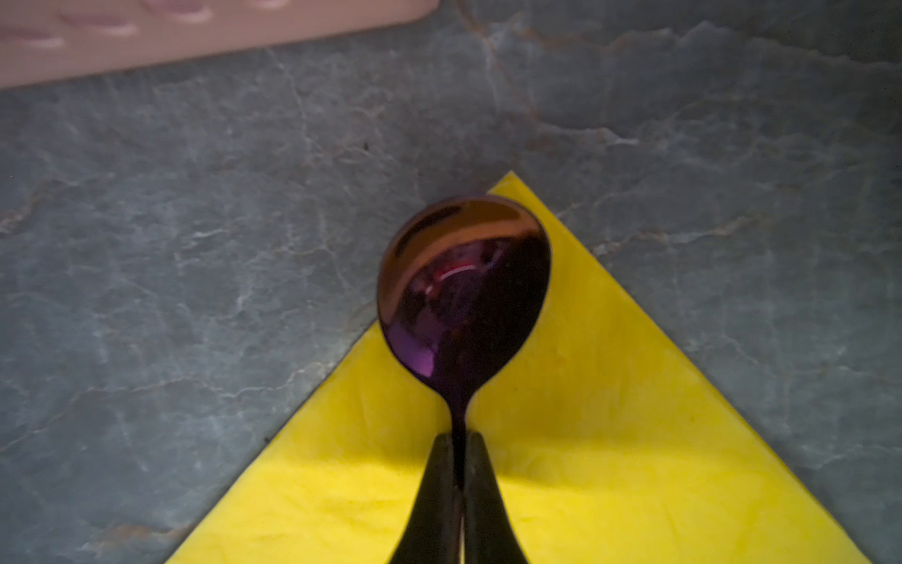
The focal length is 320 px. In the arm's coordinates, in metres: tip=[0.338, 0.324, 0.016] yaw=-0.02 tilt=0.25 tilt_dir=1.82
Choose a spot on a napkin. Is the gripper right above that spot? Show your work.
Napkin: pixel (610, 440)
Going straight down, the gripper lands at: (452, 445)
Gap right in the picture ≈ 0.046 m
Gap up in the picture ≈ 0.004 m
Picture right, in the arm's axes = (cos(yaw), sin(yaw)) = (cos(-0.02), sin(-0.02)) = (1.000, -0.020)
Picture up, in the arm's axes = (-sin(yaw), cos(yaw)) = (0.020, 1.000)
Move = gap right × picture right + gap up × picture up = 0.046 × (1.000, -0.020) + 0.004 × (0.020, 1.000) = (0.046, 0.003) m
New position = tip + move = (0.338, 0.324) + (0.046, 0.003) = (0.384, 0.327) m
Distance to move = √(0.046² + 0.003²) = 0.046 m
Lined up (within 0.02 m)? 0.046 ≥ 0.02, so no
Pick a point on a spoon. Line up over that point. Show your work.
Spoon: pixel (464, 293)
Going straight down, the gripper lands at: (452, 445)
Gap right in the picture ≈ 0.003 m
Gap up in the picture ≈ 0.048 m
Picture right, in the arm's axes = (cos(yaw), sin(yaw)) = (cos(-0.02), sin(-0.02)) = (1.000, -0.020)
Picture up, in the arm's axes = (-sin(yaw), cos(yaw)) = (0.020, 1.000)
Move = gap right × picture right + gap up × picture up = 0.003 × (1.000, -0.020) + 0.048 × (0.020, 1.000) = (0.004, 0.048) m
New position = tip + move = (0.338, 0.324) + (0.004, 0.048) = (0.342, 0.372) m
Distance to move = √(0.004² + 0.048²) = 0.048 m
Lined up to begin with (within 0.02 m)? 0.048 ≥ 0.02, so no
